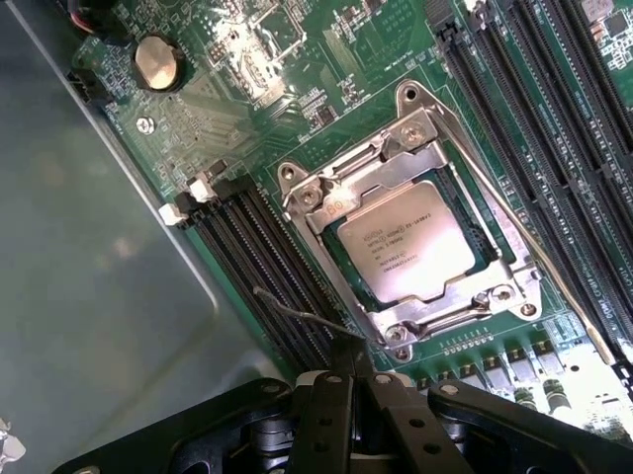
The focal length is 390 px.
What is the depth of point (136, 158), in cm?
18.0
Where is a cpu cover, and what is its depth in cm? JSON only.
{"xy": [326, 197], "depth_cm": 15.1}
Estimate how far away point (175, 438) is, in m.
0.081
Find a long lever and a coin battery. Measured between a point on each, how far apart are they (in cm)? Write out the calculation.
Long lever: pixel (515, 226), depth ~ 14.0 cm
Coin battery: pixel (158, 61), depth ~ 15.6 cm
Gap in the image plane ~ 15.1 cm
Depth gap = 15.6 - 14.0 = 1.6 cm
Straight-line distance = sqrt(gap in the image plane**2 + depth gap**2) = sqrt(15.1**2 + 1.6**2) = 15.2 cm
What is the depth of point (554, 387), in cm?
15.9
